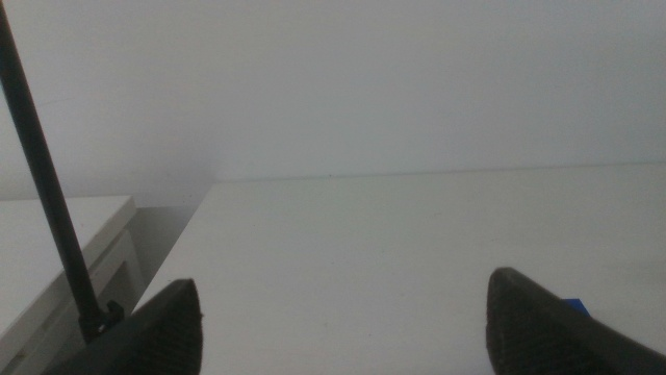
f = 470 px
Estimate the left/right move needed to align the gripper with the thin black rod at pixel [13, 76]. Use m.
left: 0.260
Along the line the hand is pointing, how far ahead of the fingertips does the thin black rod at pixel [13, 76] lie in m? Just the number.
0.290
